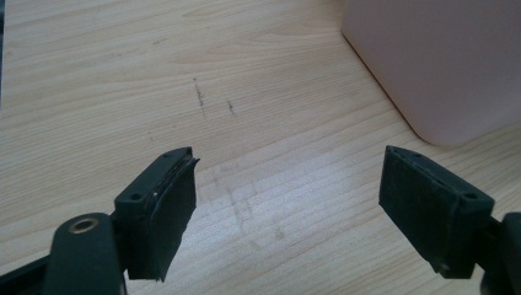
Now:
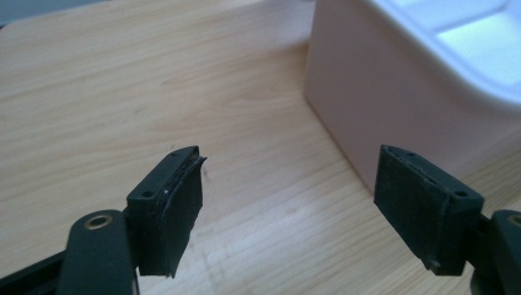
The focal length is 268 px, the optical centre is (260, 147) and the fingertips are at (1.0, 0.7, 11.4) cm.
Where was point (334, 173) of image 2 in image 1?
[375, 113]
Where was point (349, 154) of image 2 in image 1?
[392, 95]
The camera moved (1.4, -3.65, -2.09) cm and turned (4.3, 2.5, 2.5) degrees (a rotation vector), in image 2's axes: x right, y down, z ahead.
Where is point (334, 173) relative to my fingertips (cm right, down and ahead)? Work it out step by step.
In image 1: (375, 113)
Lens distortion: small
Corrected for the turn = (375, 113) rotated by (-4.3, -2.5, -2.5) degrees = (360, 129)
Disparity in y = 129 - 173 = -44 px
Pixels from centre = 129 - 147 = -18 px
Depth = (focal length * move down - pixels from centre * move ahead) / disparity = (268 * (-3.65) - (-18) * (-2.09)) / (-44) = (-978.2 - 37.62) / (-44) = -1015.82 / (-44) = 23.1 cm
Right of the camera = (x - centre x) * depth / focal length = (334 - 260) * 23.1 / 268 = 6.4 cm
Down from the camera = (y - centre y) * depth / focal length = (173 - 147) * 23.1 / 268 = 2.2 cm
From the fingertips = (right, down, depth) - fingertips = (6.4, 2.2, 23.1) - (1.0, 0.7, 11.4) = (5.4, 1.5, 11.7) cm
Would closing now pinch that exact spot? no
